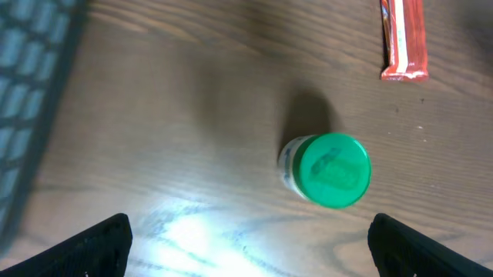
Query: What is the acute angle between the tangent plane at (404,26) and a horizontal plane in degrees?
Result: 10
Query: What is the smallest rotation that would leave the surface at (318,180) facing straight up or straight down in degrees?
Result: 1
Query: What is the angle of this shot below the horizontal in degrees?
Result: 83
